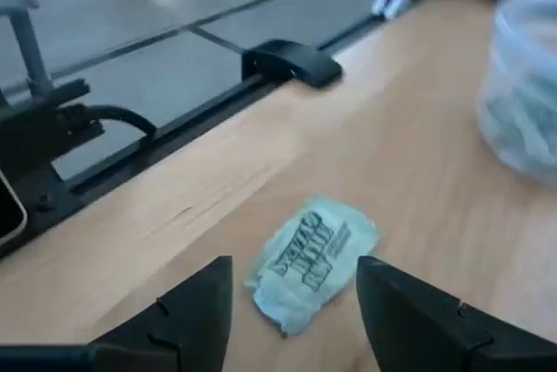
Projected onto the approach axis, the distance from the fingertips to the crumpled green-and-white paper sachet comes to seventeen millimetres.
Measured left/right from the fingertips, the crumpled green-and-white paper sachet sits seven millimetres to the right.
